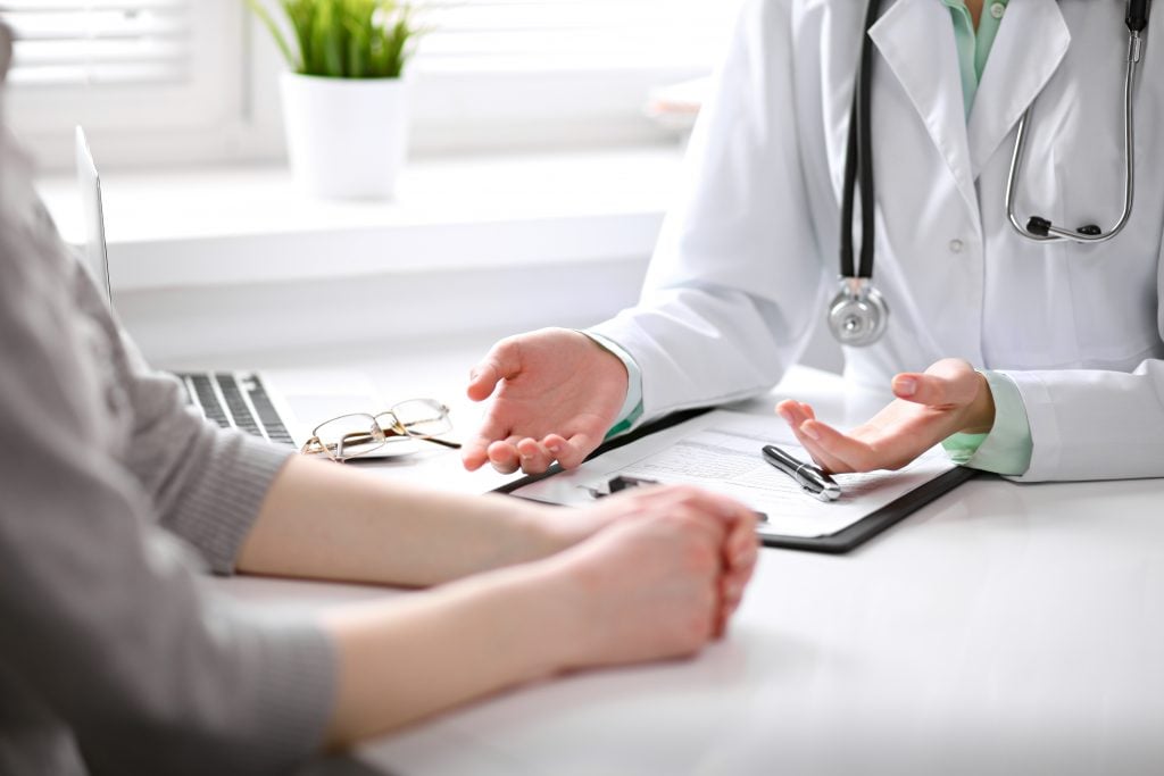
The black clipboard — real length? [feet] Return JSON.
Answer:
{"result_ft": 1}
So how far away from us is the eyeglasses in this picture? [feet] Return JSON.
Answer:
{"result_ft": 4}
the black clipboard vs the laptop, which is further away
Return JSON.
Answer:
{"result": "laptop"}
